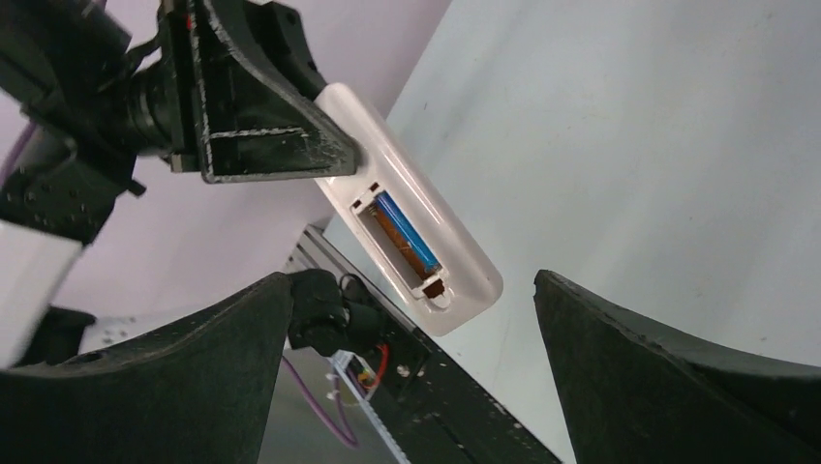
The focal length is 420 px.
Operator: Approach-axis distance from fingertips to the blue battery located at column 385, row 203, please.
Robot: 5.3 centimetres
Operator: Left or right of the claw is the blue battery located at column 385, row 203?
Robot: Left
